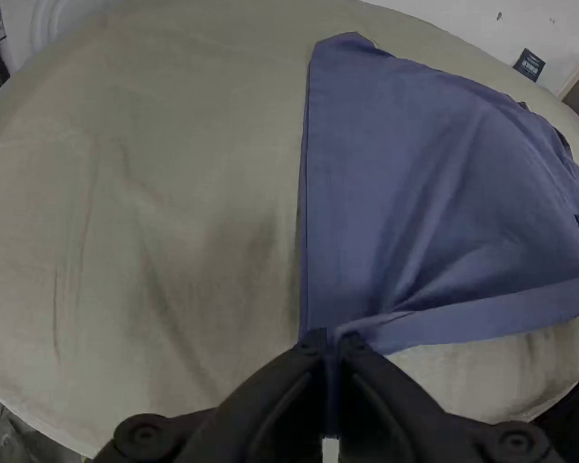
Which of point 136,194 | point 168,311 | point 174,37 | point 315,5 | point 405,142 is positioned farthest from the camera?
point 315,5

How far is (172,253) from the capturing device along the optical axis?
178 mm

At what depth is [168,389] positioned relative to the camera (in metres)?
0.138

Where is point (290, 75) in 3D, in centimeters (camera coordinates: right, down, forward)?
(-0.5, -19.6, 29.3)

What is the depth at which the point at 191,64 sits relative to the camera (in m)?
0.288

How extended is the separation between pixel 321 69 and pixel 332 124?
115 mm

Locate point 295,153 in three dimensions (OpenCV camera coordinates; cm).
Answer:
(0.4, -7.1, 23.1)

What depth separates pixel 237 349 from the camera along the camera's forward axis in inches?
6.11

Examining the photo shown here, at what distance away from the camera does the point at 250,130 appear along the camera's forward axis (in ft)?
0.783

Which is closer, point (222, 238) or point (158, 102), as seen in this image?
point (222, 238)

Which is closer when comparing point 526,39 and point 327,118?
point 327,118

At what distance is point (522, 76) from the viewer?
0.678 meters

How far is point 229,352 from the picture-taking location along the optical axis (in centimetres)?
15.4

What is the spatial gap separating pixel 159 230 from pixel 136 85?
8.53 inches

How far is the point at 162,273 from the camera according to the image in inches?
6.76

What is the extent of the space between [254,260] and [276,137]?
12.2 cm

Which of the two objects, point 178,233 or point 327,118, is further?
point 327,118

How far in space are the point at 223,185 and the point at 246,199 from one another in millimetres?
24

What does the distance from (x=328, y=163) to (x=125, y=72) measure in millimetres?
314

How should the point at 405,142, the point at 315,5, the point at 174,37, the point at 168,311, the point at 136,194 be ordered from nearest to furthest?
the point at 168,311
the point at 136,194
the point at 405,142
the point at 174,37
the point at 315,5

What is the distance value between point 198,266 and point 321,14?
2.033ft

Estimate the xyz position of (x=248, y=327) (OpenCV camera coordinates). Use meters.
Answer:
(-0.028, 0.062, 0.162)

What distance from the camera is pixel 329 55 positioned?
31.3 cm
